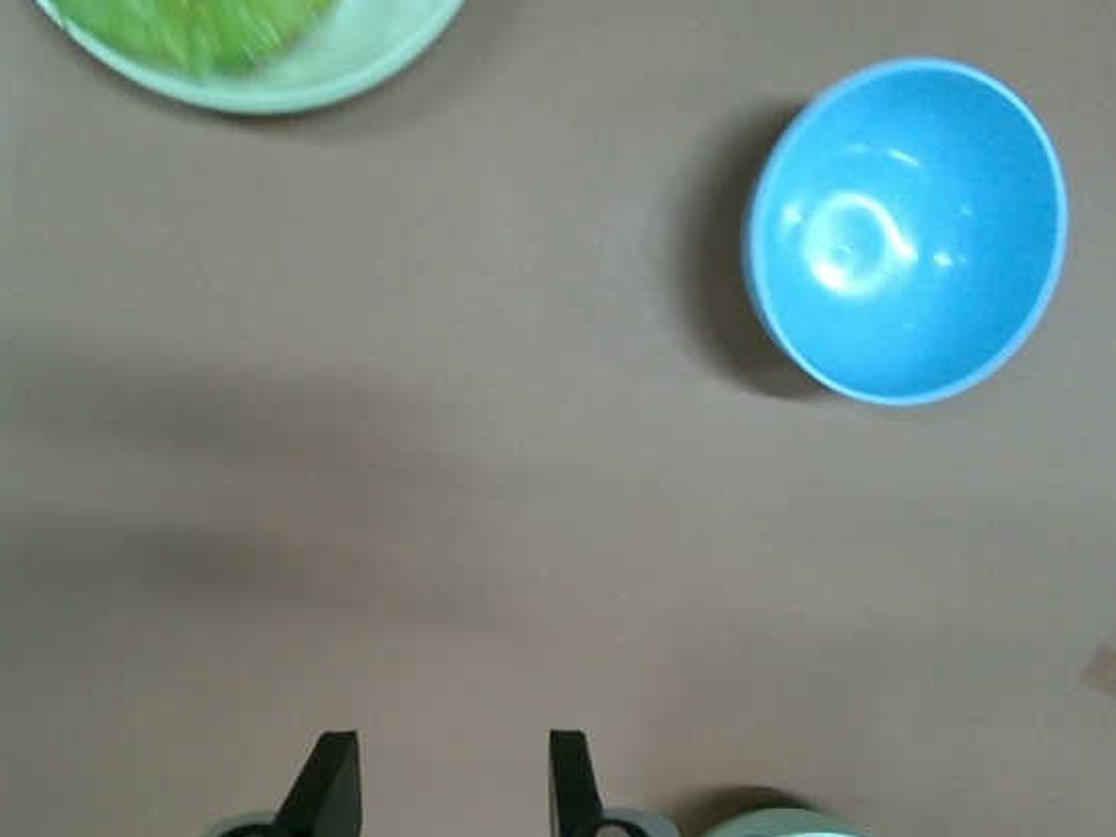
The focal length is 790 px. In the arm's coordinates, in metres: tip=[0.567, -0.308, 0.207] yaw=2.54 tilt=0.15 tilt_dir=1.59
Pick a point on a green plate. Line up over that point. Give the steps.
Green plate: pixel (379, 29)
Going straight down, the gripper lands at: (441, 514)
Gap right in the image ≈ -0.018 m
Gap up in the image ≈ 0.206 m
Image right, in the arm's axes = (cos(yaw), sin(yaw)) = (cos(2.54), sin(2.54)) = (-0.824, 0.566)
Image up, in the arm's axes = (-sin(yaw), cos(yaw)) = (-0.566, -0.824)
Move = gap right * image right + gap up * image up = -0.018 * (-0.824, 0.566) + 0.206 * (-0.566, -0.824) = (-0.102, -0.180) m
Target = tip + move = (0.567, -0.308) + (-0.102, -0.180) = (0.465, -0.488) m
Distance to move = sqrt((-0.102)^2 + (-0.180)^2) = 0.207 m
Lined up before the move (within 0.02 m)? 0.207 >= 0.02, so no
